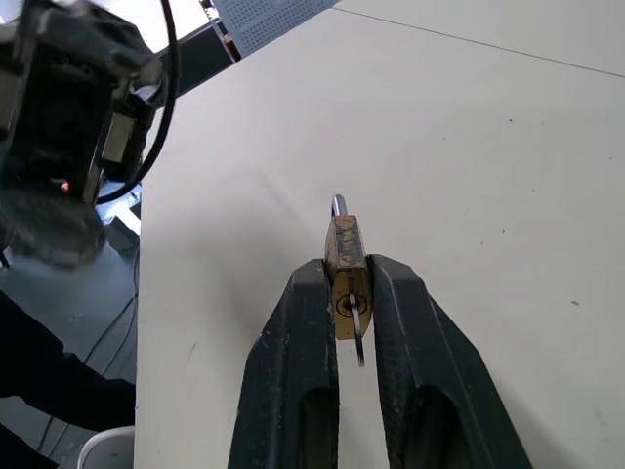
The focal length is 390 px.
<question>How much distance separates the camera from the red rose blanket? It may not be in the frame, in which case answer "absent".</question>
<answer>absent</answer>
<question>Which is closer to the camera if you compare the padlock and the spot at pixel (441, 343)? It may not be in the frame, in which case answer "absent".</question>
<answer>The closer one is the spot at pixel (441, 343).</answer>
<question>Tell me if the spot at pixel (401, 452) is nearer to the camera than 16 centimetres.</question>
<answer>yep</answer>
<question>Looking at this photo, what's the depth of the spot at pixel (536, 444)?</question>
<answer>Estimated at 14.3 centimetres.</answer>
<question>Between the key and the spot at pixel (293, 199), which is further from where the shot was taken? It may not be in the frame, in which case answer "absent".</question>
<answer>The spot at pixel (293, 199) is farther.</answer>
